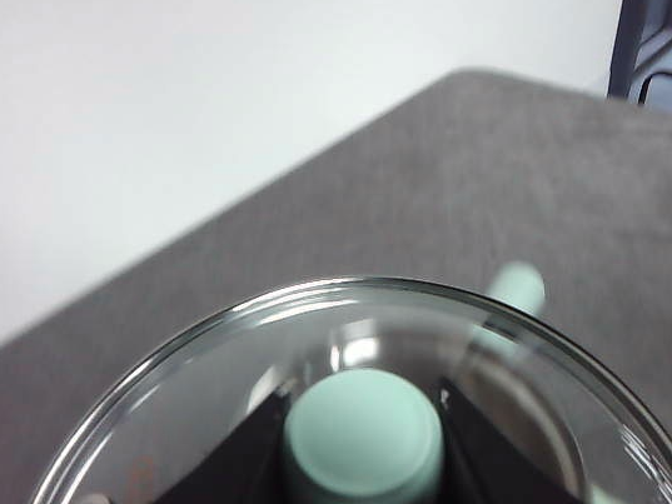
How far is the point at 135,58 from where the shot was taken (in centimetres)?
52.3

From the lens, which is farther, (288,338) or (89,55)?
(89,55)

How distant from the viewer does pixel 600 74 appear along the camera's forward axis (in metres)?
1.292

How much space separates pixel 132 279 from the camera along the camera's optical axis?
1.894 ft

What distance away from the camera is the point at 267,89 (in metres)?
0.638

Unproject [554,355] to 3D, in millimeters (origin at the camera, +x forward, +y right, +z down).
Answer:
(171, 67, 32)

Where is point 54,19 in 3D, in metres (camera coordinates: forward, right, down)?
(0.467, -0.222, -0.184)

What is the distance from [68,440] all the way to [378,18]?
674mm

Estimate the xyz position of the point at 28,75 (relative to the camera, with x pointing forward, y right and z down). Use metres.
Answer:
(0.469, -0.244, -0.140)

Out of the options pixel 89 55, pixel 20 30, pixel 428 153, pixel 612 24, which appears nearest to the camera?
pixel 20 30

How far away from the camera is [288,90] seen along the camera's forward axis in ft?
2.169

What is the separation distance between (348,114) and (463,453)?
0.691 metres

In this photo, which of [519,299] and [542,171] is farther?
[542,171]

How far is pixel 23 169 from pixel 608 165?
0.593 m

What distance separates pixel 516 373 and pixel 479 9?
82.2cm

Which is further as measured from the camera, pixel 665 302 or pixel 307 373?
pixel 665 302

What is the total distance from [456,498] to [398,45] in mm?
745

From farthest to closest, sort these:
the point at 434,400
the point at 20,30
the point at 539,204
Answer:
1. the point at 539,204
2. the point at 20,30
3. the point at 434,400

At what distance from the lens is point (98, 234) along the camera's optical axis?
56.2 cm

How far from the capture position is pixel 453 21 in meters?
0.833

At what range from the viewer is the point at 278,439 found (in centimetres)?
10.0

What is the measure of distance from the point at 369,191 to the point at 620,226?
266 mm

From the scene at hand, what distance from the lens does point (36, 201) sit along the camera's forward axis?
510 millimetres
